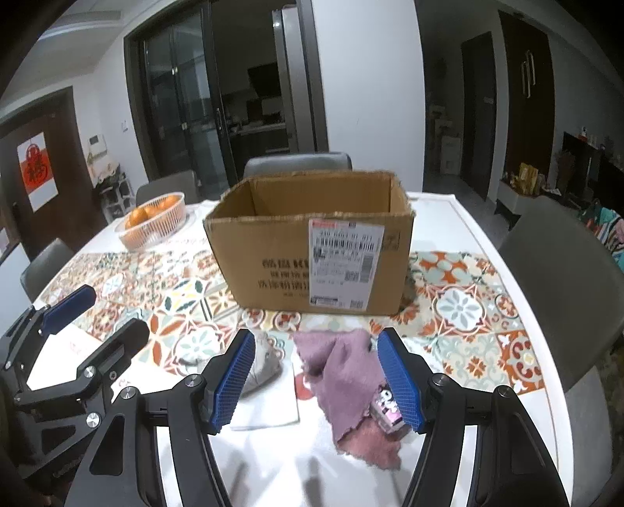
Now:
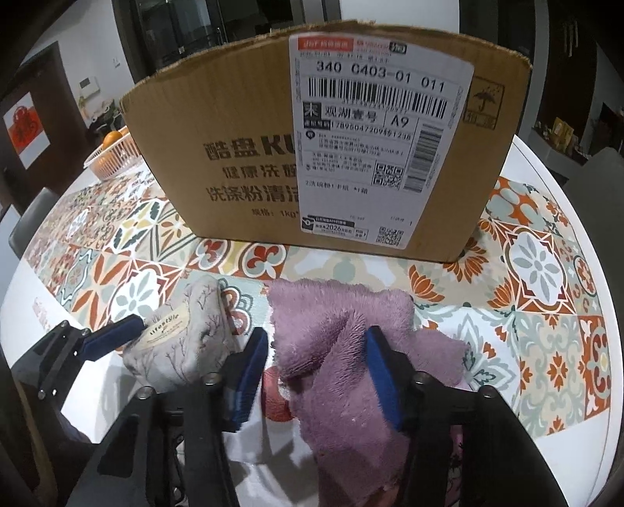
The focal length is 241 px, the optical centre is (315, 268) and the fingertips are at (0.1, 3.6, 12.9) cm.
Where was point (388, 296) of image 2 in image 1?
[356, 332]
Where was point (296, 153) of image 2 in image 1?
[309, 268]
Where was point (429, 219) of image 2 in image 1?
[374, 294]
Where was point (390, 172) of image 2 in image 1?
[352, 274]
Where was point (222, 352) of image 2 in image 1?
[274, 365]
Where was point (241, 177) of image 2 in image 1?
[280, 277]
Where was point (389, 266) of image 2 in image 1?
[358, 320]
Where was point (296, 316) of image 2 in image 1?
[310, 348]
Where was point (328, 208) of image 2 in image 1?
[324, 292]
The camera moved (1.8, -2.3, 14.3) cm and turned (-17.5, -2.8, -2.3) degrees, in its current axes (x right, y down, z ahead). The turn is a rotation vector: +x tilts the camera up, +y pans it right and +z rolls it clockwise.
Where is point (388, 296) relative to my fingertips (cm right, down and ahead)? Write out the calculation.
Same point in image 1: (356, 332)
Lens distortion: too large to triangulate
Estimated depth ~ 12.8 cm
Right of the camera = (x - centre x) * depth / focal length = (388 - 315) * 12.8 / 241 = 3.9 cm
Down from the camera = (y - centre y) * depth / focal length = (296 - 268) * 12.8 / 241 = 1.5 cm
Offset = (right, down, depth) - fingertips = (3.9, 1.5, 12.8) - (0.1, 3.6, 12.9) = (3.8, -2.1, -0.1) cm
If I closed now, would that point be between the fingertips? no
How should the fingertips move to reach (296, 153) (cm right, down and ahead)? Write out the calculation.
Same point in image 1: (309, 268)
Lens distortion: too large to triangulate
Estimated depth ~ 11.1 cm
Right of the camera ~ -1.0 cm
Down from the camera ~ -5.8 cm
Offset = (right, down, depth) - fingertips = (-1.0, -5.8, 11.1) - (0.1, 3.6, 12.9) = (-1.1, -9.4, -1.8) cm
If I closed now, would that point be between the fingertips? no
